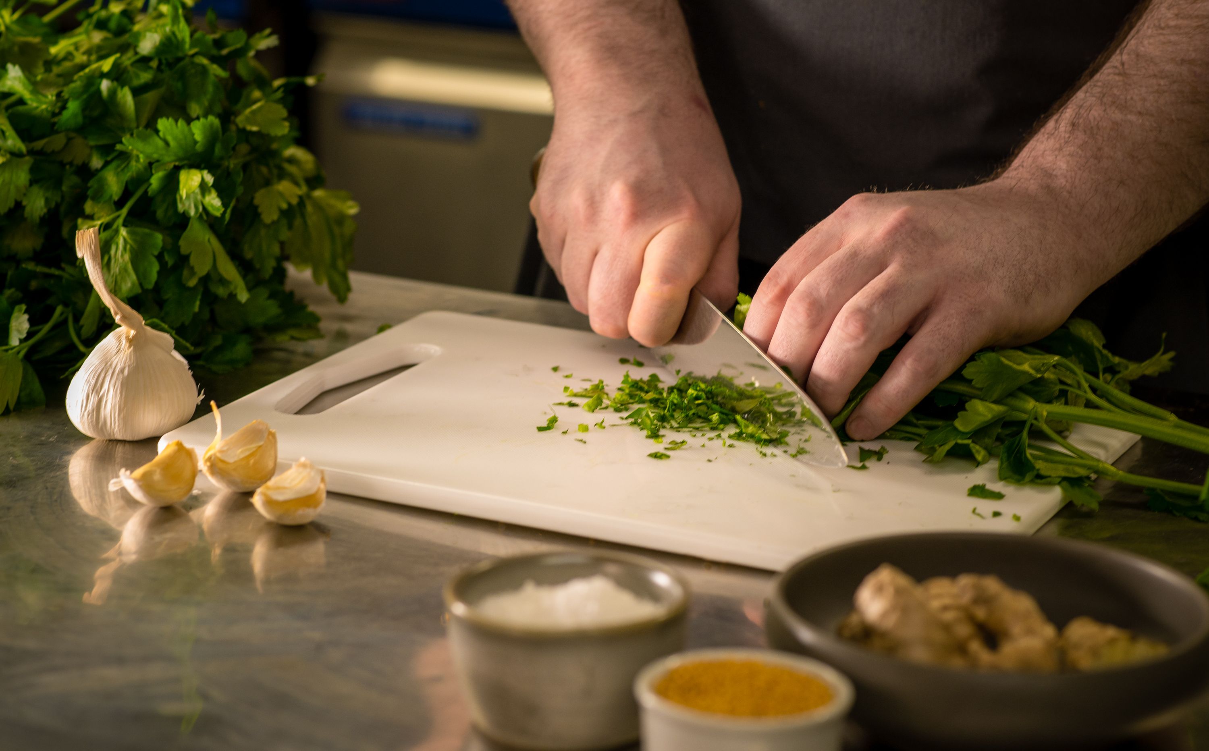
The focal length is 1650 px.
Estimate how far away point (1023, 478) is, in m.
0.754
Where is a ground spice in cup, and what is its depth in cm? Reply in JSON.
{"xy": [742, 688], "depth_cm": 53.2}
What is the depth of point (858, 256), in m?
0.797
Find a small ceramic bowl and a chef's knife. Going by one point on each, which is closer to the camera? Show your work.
Small ceramic bowl: pixel (559, 659), depth ≈ 54.6 cm
Chef's knife: pixel (746, 366), depth ≈ 83.6 cm
Depths: 54.6 < 83.6
Answer: small ceramic bowl
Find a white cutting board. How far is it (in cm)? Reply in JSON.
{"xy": [609, 472], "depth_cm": 76.4}
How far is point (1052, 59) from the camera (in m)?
0.999
